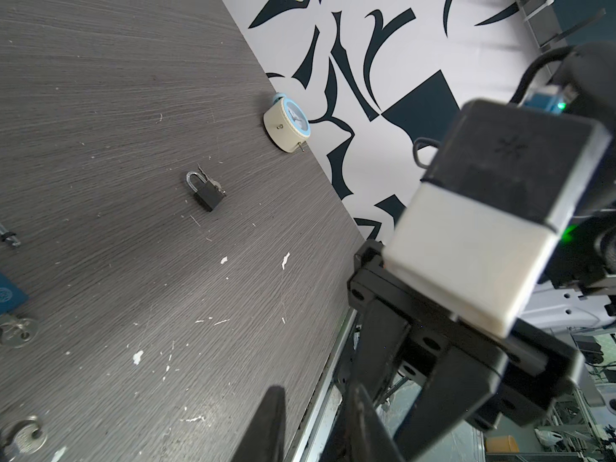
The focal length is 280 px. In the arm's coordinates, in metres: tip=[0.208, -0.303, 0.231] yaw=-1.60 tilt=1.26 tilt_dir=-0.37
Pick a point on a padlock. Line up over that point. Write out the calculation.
Padlock: at (209, 195)
Spot straight below the gripper: (99, 445)
Error right in the image ≈ 0.020 m
Error up in the image ≈ 0.251 m
Image right, in the arm's axes = (cos(yaw), sin(yaw)) = (cos(-1.60), sin(-1.60)) = (-0.029, -1.000)
Image up, in the arm's axes = (-sin(yaw), cos(yaw)) = (1.000, -0.029)
Move = error right × image right + error up × image up = 0.020 × (-0.029, -1.000) + 0.251 × (1.000, -0.029) = (0.250, -0.027) m
Target = tip + move = (0.208, -0.303) + (0.250, -0.027) = (0.458, -0.330) m
Distance to move = √(0.250² + (-0.027)²) = 0.251 m
Already lined up (within 0.02 m)? 0.251 ≥ 0.02, so no
